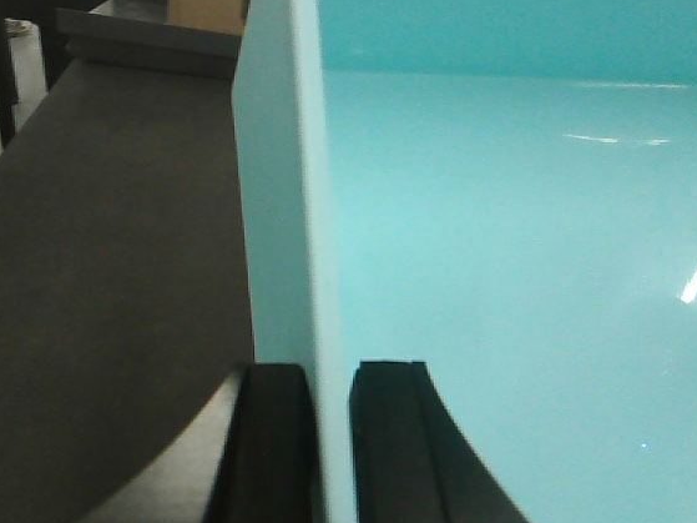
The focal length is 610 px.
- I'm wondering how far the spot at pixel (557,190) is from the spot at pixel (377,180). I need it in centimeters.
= 6.9
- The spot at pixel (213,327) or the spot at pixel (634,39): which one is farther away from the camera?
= spot at pixel (213,327)
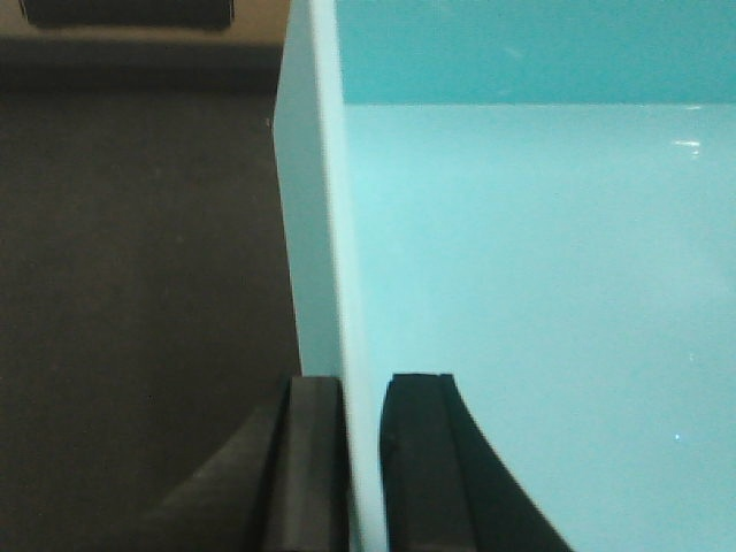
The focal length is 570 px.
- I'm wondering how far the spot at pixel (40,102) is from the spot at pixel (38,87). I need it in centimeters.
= 1.8
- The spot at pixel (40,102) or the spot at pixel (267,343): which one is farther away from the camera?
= spot at pixel (40,102)
